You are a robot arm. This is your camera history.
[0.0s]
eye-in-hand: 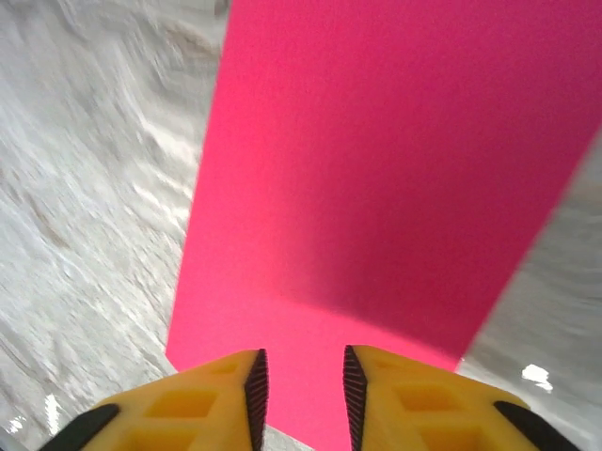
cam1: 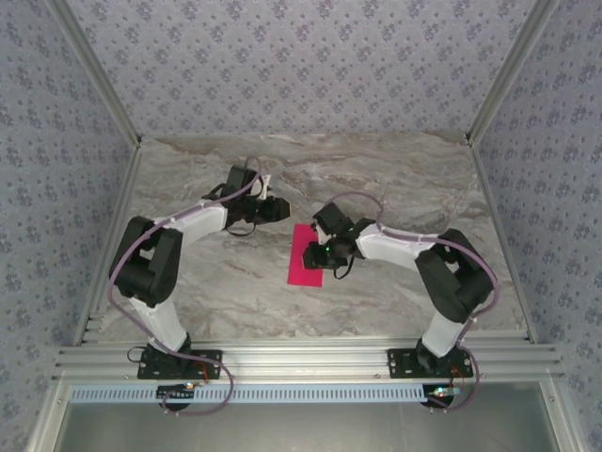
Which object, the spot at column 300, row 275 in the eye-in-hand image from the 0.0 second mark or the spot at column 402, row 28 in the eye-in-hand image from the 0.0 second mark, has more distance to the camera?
spot at column 300, row 275 in the eye-in-hand image from the 0.0 second mark
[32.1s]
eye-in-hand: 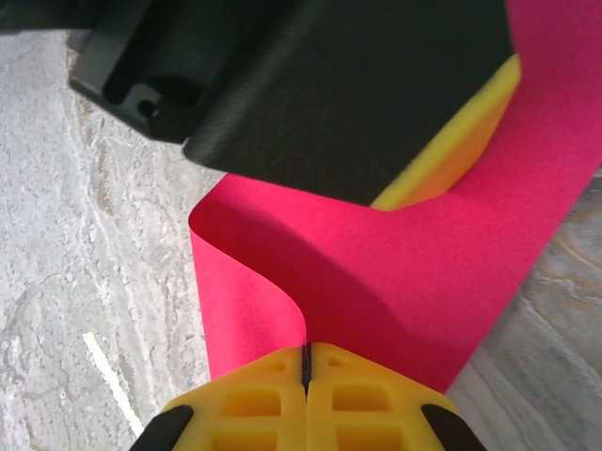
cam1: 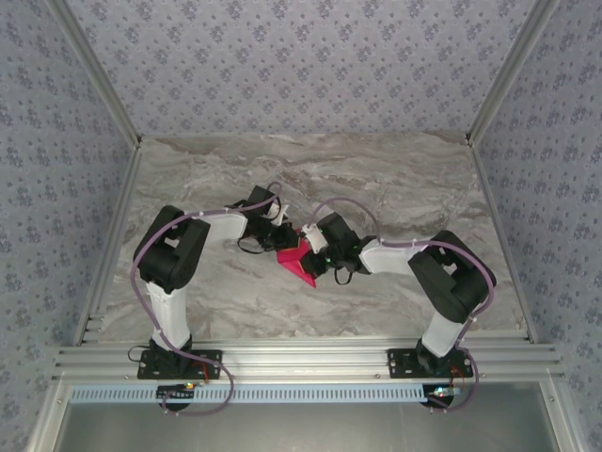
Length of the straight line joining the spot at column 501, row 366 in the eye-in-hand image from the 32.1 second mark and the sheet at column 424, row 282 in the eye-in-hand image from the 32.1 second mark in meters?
0.028
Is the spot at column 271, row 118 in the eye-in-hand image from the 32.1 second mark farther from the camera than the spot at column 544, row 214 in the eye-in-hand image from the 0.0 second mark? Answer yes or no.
No
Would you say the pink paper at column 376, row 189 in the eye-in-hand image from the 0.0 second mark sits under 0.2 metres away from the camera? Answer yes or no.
Yes
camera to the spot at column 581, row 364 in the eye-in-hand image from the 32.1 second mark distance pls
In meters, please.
0.085
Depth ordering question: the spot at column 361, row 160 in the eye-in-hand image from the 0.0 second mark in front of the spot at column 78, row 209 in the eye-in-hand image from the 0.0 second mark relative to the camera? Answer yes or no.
Yes
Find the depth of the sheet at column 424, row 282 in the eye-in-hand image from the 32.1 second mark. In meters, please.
0.099
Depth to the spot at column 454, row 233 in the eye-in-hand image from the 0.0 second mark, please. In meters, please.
0.093
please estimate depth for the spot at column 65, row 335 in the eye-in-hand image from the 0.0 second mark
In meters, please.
0.188
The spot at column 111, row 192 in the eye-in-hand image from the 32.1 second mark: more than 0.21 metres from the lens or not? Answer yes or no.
No
